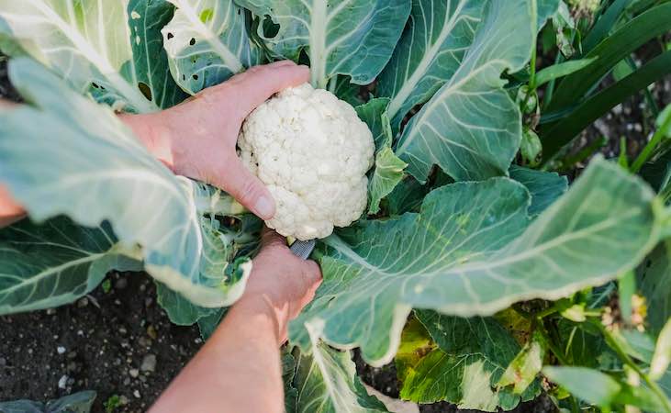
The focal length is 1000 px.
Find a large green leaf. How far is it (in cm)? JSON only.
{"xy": [477, 255], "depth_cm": 83.9}
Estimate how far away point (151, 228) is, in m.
0.79
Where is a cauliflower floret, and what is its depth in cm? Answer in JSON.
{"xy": [309, 161], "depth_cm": 101.1}
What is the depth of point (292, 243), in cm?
106.9
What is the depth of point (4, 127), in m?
0.69
